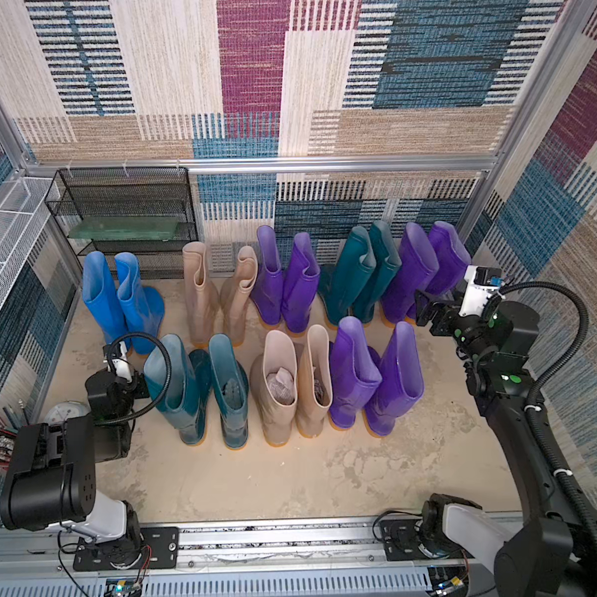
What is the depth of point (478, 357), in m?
0.63
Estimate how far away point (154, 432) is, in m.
0.90
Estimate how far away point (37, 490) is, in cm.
44.5
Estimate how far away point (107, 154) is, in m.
0.94
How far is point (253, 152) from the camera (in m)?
0.95
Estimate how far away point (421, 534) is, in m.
0.73
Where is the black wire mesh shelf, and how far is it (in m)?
(149, 214), 1.096 m
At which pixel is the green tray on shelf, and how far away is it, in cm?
(92, 228), 99.7 cm
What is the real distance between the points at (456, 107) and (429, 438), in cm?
77.2
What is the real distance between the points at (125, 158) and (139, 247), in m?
0.30
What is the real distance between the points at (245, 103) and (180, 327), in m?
0.60
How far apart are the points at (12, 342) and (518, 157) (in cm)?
130.8
